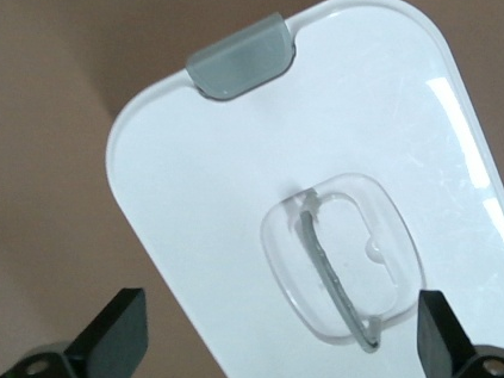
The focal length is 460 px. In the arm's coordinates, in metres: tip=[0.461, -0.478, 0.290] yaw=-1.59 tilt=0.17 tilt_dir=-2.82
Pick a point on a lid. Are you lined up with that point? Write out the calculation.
Lid: at (213, 184)
Spot straight below the gripper: (282, 181)
Offset right in the image: about -0.044 m
Offset up in the image: about 0.000 m
Image right, in the arm's axes = (cos(yaw), sin(yaw)) = (cos(-1.59), sin(-1.59)) = (-0.019, -1.000)
Image up, in the arm's axes = (-sin(yaw), cos(yaw)) = (1.000, -0.019)
Move = offset right * image right + offset up * image up = -0.044 * (-0.019, -1.000) + 0.000 * (1.000, -0.019) = (0.001, 0.044) m
New position = tip + move = (0.461, -0.478) + (0.001, 0.044) = (0.462, -0.434) m
Length of the move = sqrt(0.001^2 + 0.044^2) = 0.044 m
Lined up (within 0.02 m)? 0.044 >= 0.02, so no
